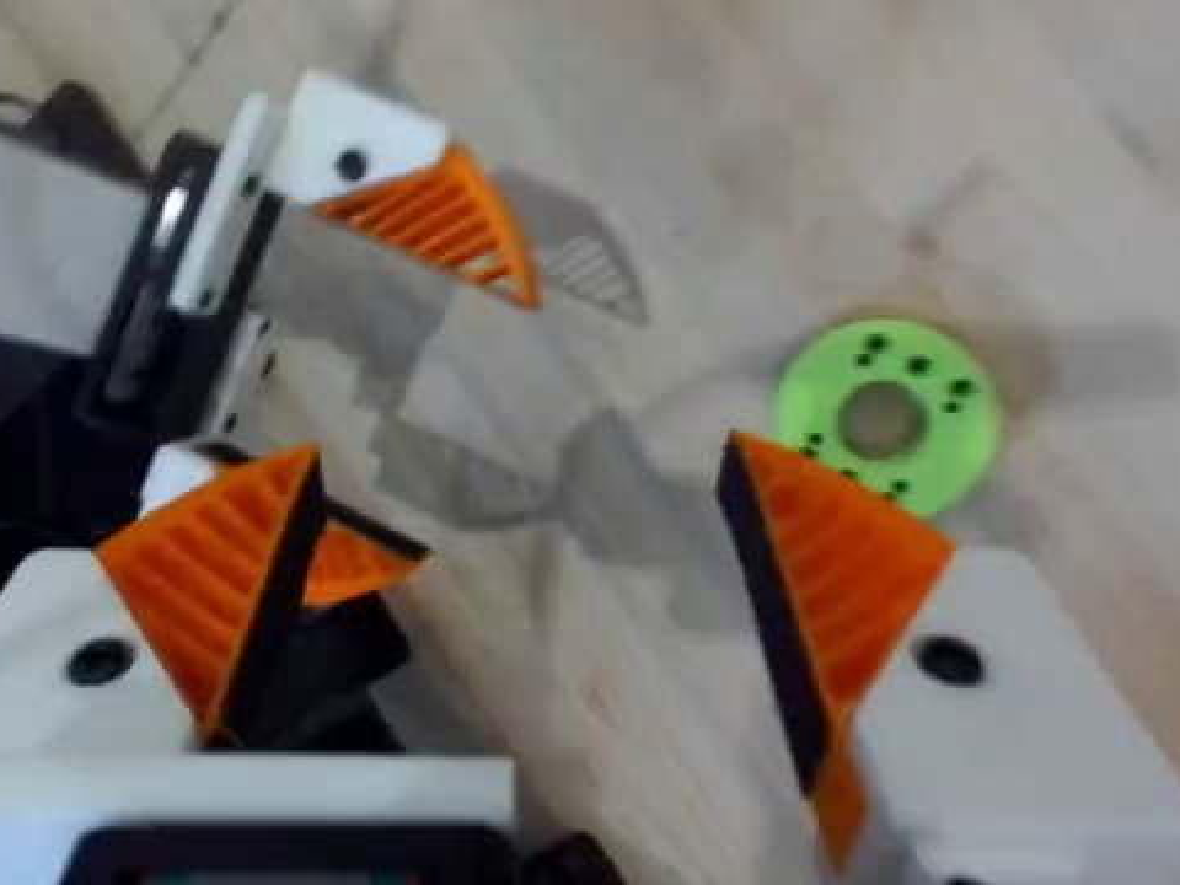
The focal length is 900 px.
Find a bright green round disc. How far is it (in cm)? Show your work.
Location: (886, 404)
Edge pixels: (800, 355), (991, 456)
Size in pixels = √((991 − 800)² + (456 − 355)²) = 216 px
True size ≈ 8.7 cm
Distance = focal length × true size / size in pixels = 900 × 8.7 / 216 = 36.2 cm
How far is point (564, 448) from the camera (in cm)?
45.1
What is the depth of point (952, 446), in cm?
37.7
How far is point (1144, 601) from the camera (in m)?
0.378
